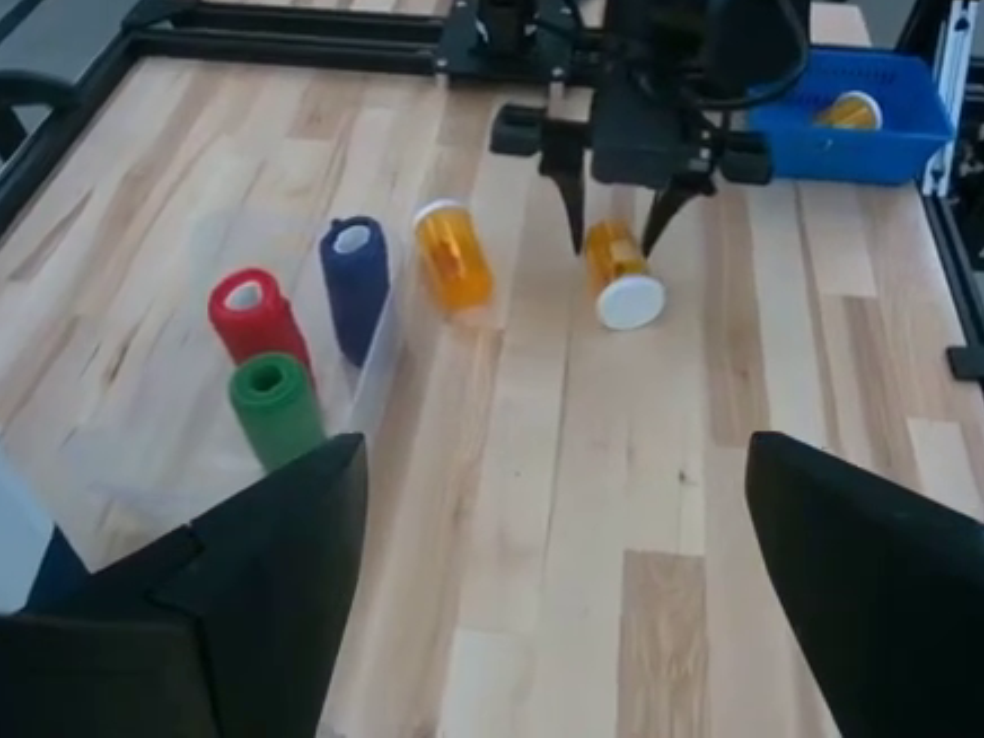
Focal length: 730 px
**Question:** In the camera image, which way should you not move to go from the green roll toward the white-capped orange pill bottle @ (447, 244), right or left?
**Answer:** left

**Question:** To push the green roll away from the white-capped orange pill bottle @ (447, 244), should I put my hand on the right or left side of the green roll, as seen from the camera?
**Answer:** right

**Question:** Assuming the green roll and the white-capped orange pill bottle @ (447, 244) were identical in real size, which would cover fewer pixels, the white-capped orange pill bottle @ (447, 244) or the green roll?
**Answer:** the white-capped orange pill bottle

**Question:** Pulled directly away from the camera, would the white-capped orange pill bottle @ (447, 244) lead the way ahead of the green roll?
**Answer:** yes

